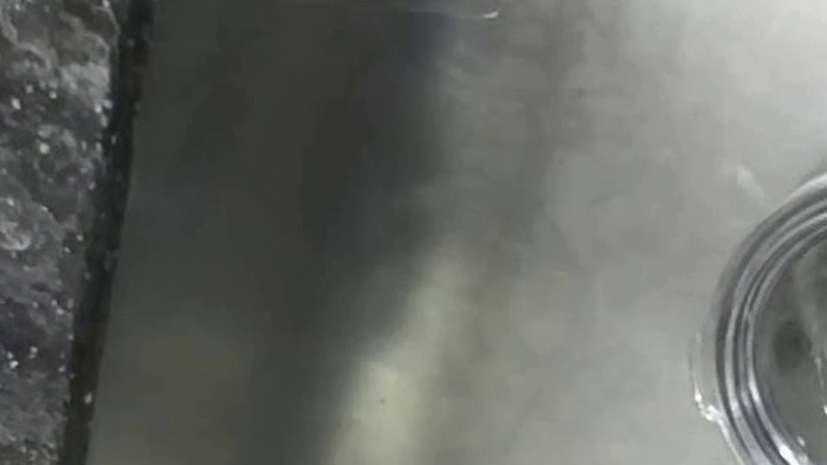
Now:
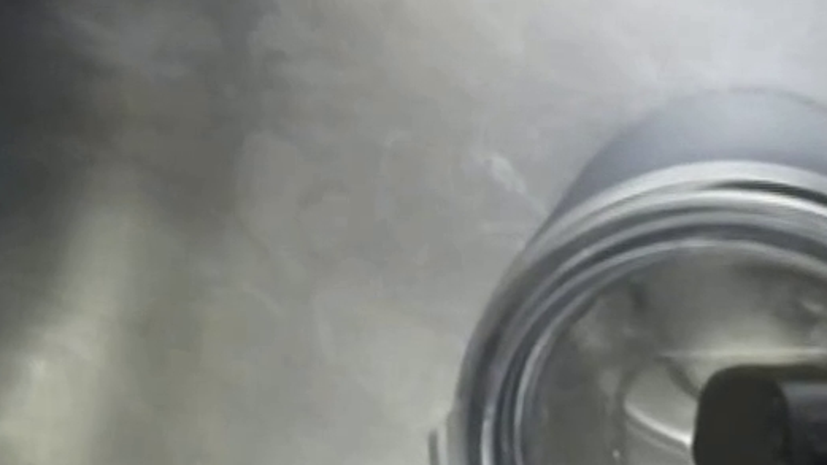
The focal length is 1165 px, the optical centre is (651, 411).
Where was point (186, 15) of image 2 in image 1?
[522, 63]
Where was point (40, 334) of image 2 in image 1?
[400, 296]
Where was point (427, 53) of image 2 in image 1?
[693, 90]
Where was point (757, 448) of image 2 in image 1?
out of view
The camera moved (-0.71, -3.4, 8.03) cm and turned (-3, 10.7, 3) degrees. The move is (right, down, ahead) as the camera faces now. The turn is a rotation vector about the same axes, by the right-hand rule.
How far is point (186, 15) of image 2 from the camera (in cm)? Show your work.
Same point in image 1: (522, 63)
Lens distortion: small
Without the rotation = (522, 63) rotated by (3, -10.7, -3) degrees = (269, -7)
Shift in x = 269 - 186 = 83 px
Pixels from centre = 269 - 651 = -382 px
Depth = (focal length × move right - pixels from centre × move ahead) / shift = (1165 × (-0.71) - (-382) × 8.03) / 83 = (-827.15 - (-3067.46)) / 83 = 2240.31 / 83 = 27.0 cm
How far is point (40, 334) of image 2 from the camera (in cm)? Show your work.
Same point in image 1: (400, 296)
Lens distortion: small
Without the rotation = (400, 296) rotated by (3, -10.7, -3) degrees = (149, 245)
Shift in x = 149 - 40 = 109 px
Pixels from centre = 149 - 651 = -502 px
Depth = (focal length × move right - pixels from centre × move ahead) / shift = (1165 × (-0.71) - (-502) × 8.03) / 109 = (-827.15 - (-4031.06)) / 109 = 3203.91 / 109 = 29.4 cm
